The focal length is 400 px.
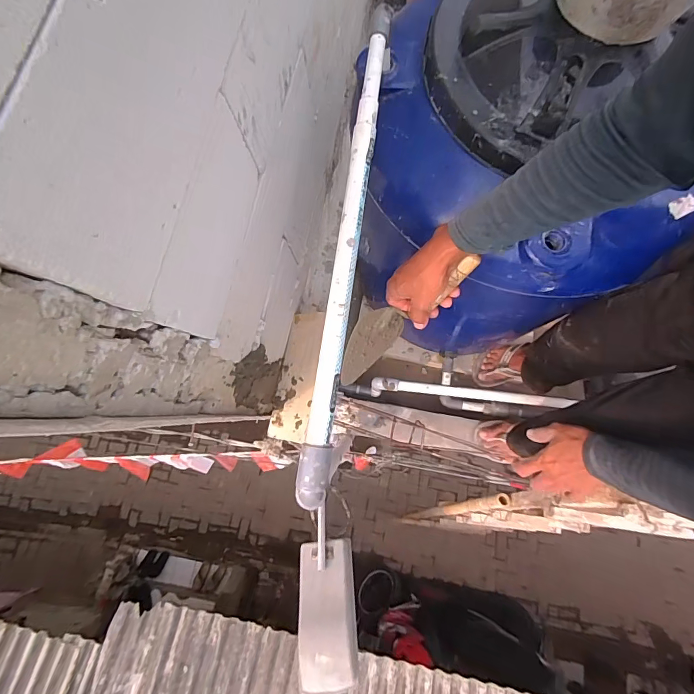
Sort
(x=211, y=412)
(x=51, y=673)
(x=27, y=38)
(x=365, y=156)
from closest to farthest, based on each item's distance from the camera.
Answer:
(x=27, y=38) → (x=365, y=156) → (x=211, y=412) → (x=51, y=673)

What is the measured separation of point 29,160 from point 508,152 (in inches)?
20.37

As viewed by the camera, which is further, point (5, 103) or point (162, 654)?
point (162, 654)

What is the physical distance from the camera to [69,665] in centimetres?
183.5

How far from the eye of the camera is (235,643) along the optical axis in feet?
6.021

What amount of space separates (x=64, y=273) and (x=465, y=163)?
1.680 feet

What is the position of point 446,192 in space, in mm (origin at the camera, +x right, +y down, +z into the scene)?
(152, -239, 574)

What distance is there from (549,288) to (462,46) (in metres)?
0.381

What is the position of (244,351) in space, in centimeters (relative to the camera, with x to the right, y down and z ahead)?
(-19.5, 0.0, 77.3)

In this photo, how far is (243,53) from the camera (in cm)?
48.7

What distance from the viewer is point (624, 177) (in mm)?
342

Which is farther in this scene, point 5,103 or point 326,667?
point 326,667

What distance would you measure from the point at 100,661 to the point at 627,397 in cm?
218.5

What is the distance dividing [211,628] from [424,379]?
4.665 ft

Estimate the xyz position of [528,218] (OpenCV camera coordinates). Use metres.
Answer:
(0.193, -0.140, 0.403)

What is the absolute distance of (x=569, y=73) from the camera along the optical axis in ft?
1.500

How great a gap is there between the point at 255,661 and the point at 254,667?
2.1 cm

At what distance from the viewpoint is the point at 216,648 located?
1.833 m

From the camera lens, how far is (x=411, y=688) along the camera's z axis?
1777 millimetres

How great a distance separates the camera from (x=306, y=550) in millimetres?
1150

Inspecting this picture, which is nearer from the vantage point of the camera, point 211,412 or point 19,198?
point 19,198

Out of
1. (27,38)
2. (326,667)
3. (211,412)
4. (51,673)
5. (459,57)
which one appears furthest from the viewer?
(51,673)

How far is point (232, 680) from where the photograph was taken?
1.804 metres
